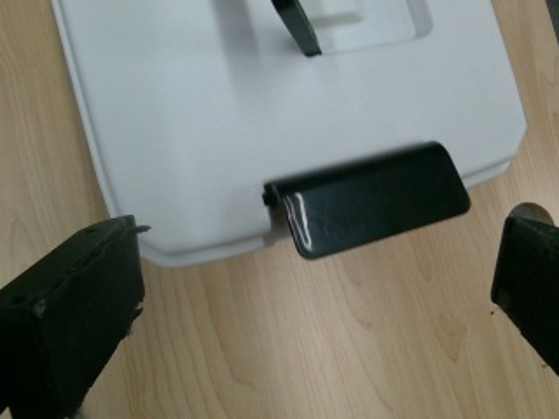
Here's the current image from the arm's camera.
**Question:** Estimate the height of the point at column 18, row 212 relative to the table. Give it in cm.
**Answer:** ~0.0 cm.

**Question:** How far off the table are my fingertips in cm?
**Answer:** ~17.3 cm.

